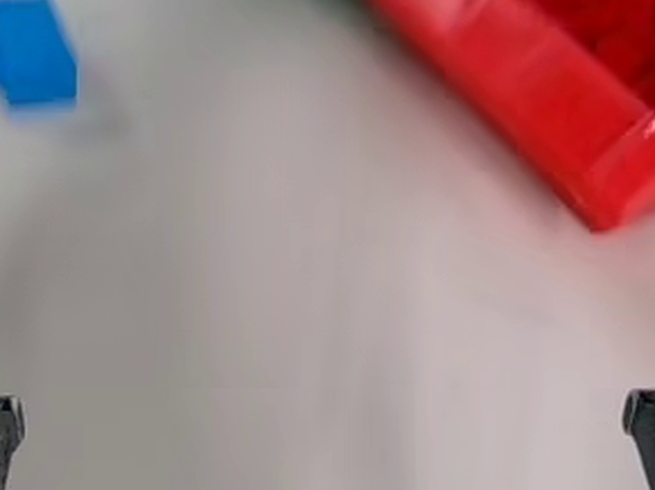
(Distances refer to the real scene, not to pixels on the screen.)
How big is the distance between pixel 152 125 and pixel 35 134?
3.3 cm

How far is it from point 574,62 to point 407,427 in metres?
0.11

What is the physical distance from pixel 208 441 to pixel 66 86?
11.2 cm

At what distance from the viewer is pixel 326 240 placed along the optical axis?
24.0 centimetres

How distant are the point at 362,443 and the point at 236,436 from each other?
0.03 metres

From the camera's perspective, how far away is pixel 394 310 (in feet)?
0.75

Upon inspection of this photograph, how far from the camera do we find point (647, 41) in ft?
0.94

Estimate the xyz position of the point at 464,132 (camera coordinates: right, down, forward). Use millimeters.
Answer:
(42, -35, 286)

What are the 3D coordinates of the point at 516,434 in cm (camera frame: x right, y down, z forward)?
(4.4, 4.4, 20.7)

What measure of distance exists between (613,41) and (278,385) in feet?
0.52

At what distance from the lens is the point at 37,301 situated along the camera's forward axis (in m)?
0.20

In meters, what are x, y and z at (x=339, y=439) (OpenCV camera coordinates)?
(0.003, 0.043, 0.196)

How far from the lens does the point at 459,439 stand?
0.665 feet

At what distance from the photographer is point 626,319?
0.24m

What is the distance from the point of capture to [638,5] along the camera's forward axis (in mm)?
300

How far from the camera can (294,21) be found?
1.016ft

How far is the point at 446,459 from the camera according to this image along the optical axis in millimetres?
198

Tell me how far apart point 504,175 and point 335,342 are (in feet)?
0.29
